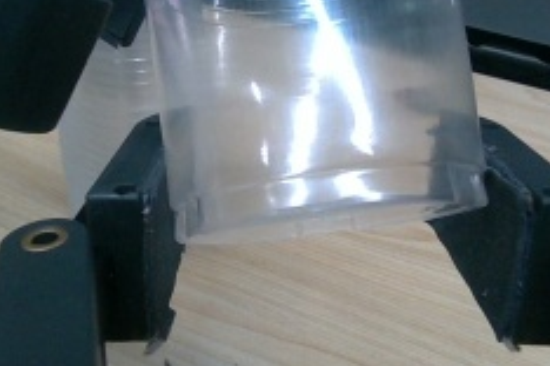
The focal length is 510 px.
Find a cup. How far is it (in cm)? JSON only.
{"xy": [318, 66], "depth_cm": 7.3}
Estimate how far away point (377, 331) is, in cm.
23.3
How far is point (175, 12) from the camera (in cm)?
7.7
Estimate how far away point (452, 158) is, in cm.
7.6
